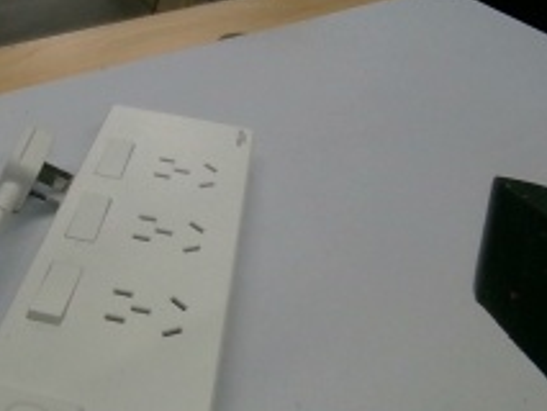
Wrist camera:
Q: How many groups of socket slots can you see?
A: I can see three groups of socket slots.
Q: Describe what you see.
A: I see a white power strip with switches and sockets lying on a pale surface, with a white plug-like connector beside it on the left and a dark object on the right.
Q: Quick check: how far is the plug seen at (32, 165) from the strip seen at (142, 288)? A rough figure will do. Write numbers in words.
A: Nine centimetres
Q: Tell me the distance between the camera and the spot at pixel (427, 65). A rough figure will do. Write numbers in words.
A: Forty-seven centimetres
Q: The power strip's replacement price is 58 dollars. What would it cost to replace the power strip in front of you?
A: It would cost 58 dollars to replace.
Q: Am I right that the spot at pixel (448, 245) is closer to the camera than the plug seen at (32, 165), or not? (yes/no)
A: No
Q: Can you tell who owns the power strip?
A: No, I can't tell who owns it from what I see.
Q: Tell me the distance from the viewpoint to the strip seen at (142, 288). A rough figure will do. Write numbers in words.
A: Twenty-three centimetres
